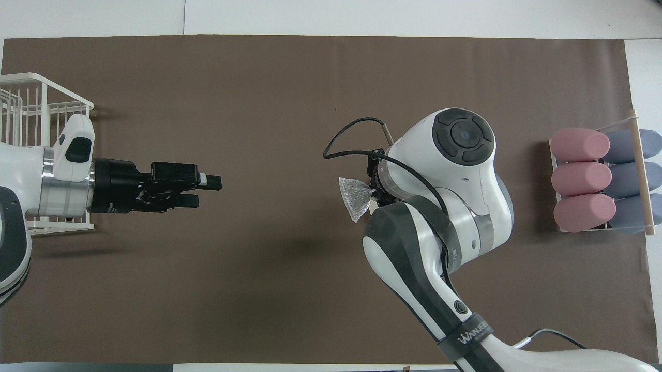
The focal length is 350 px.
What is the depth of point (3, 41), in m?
0.914
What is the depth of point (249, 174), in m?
0.864
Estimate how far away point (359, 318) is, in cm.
82.0
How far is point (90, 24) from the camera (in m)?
0.913
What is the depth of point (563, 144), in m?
0.771
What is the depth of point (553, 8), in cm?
91.5
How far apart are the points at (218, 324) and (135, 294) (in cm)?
20.5
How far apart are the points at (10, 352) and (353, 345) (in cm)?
78.2
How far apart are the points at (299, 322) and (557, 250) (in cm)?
63.3
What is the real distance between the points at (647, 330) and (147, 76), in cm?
133.5
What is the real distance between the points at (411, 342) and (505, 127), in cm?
56.6
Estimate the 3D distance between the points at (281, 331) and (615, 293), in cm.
78.2
